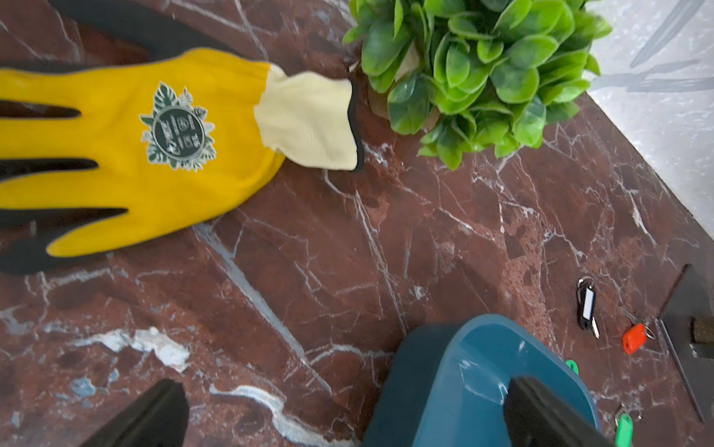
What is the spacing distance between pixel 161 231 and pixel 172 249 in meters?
0.019

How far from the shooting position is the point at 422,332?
0.242 meters

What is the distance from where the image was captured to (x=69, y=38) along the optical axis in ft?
0.595

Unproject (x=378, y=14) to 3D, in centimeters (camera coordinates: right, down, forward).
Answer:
(1.2, -11.0, 18.4)

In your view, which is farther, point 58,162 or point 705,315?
point 705,315

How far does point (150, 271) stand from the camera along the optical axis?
0.188 m

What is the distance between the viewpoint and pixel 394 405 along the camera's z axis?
220mm

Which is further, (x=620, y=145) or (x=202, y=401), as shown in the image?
(x=620, y=145)

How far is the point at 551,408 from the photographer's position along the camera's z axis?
8.2 cm

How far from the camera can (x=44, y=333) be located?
0.163 meters

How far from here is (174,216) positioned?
0.595 ft

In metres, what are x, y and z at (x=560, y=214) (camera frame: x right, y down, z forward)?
(0.230, -0.010, 0.391)

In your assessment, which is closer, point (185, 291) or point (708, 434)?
point (185, 291)

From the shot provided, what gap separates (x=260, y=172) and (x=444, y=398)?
0.694 ft

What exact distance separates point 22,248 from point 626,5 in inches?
23.27

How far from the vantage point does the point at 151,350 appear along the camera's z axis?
7.24 inches

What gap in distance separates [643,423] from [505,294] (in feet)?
0.831

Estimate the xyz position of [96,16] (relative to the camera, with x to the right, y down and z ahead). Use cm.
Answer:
(-14.4, -10.7, 17.5)

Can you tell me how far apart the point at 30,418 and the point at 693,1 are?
2.141 feet

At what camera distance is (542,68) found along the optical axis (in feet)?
0.583

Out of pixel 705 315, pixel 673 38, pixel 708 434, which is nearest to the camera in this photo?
pixel 673 38

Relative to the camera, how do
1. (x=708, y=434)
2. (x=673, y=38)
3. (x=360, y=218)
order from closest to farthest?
(x=360, y=218) → (x=673, y=38) → (x=708, y=434)

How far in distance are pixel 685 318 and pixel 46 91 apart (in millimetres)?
714
